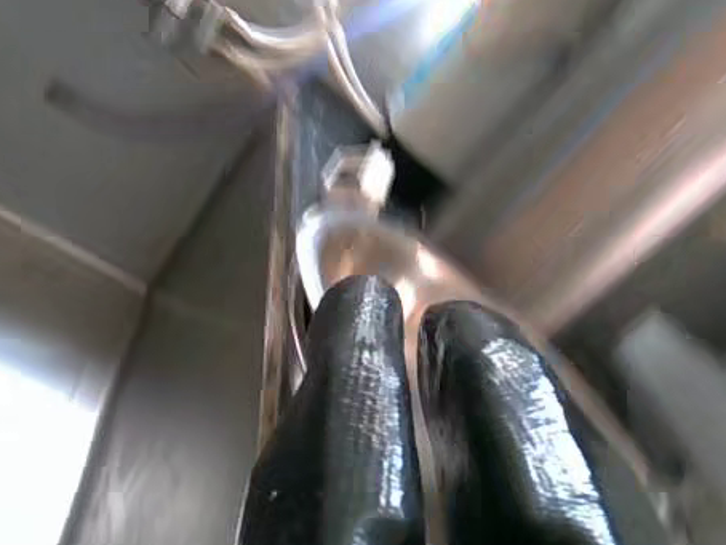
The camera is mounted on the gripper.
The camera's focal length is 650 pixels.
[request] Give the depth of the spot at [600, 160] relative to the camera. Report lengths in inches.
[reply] 12.9 in.
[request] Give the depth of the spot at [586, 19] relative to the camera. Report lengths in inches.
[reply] 15.0 in.
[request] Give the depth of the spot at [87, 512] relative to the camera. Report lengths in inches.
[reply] 14.5 in.
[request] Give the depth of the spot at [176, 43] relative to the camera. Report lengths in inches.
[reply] 13.6 in.
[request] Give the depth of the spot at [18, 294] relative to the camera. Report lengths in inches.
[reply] 18.9 in.
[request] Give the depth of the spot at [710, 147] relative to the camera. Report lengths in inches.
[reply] 12.6 in.
